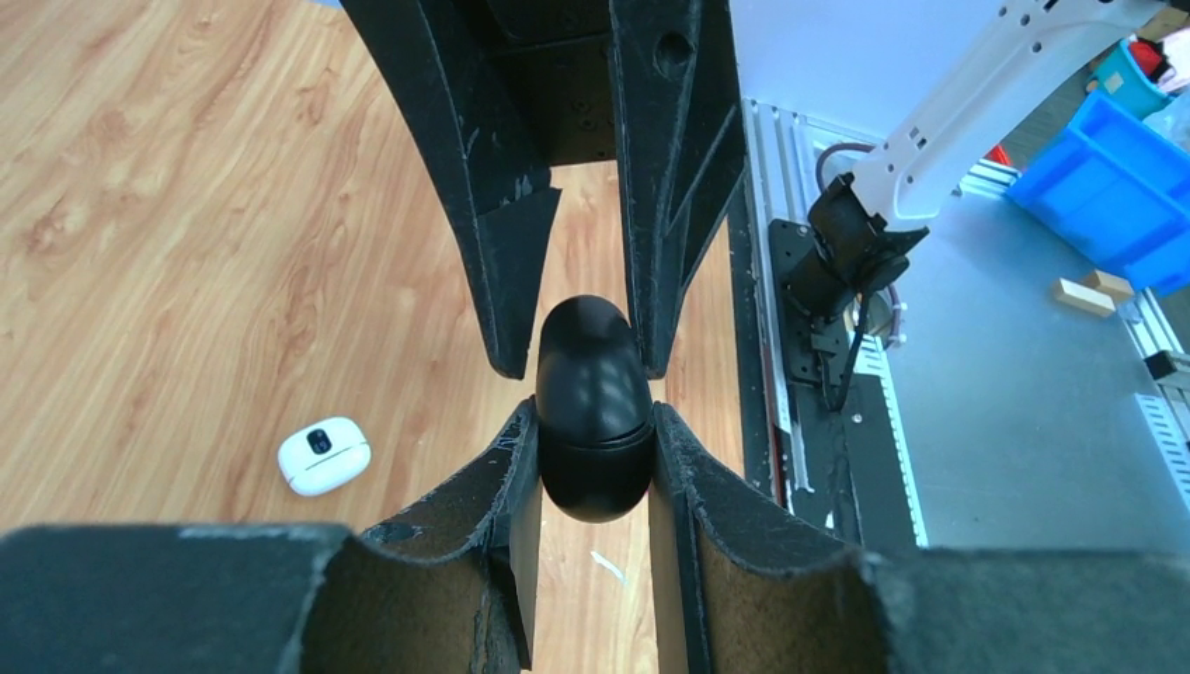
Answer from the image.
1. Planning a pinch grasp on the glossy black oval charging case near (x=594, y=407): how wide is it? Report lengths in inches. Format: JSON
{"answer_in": 0.9}
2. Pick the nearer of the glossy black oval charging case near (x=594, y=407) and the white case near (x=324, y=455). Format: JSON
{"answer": "glossy black oval charging case"}
